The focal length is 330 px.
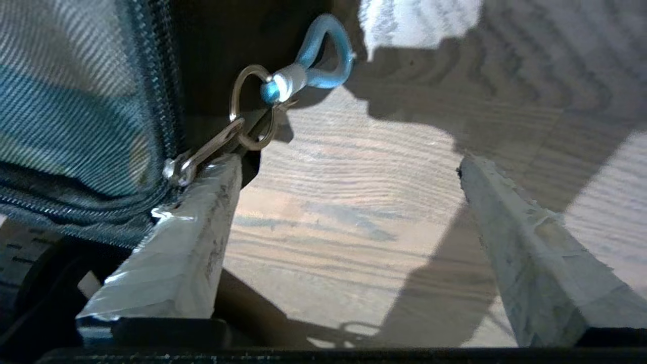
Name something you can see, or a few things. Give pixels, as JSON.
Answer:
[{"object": "split ring", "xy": [249, 108]}]

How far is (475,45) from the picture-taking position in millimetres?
228

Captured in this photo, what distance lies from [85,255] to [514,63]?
0.478 meters

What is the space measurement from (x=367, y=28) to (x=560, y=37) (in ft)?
0.419

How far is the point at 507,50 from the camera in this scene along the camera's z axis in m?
0.225

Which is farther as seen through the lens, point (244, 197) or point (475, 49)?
point (244, 197)

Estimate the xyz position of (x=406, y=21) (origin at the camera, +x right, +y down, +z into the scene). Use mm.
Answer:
(57, -113, 228)

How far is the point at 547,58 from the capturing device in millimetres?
222

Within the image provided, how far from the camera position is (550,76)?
22.9cm

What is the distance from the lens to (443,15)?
0.221 metres

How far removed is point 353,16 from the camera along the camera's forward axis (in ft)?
0.764

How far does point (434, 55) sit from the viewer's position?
0.780 ft

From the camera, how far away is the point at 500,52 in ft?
0.743

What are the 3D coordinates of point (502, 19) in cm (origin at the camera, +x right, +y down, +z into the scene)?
(11.8, -10.9, 21.5)

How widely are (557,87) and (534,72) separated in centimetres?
2.1

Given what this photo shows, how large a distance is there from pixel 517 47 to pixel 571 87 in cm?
5.1

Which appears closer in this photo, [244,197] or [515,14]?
[515,14]
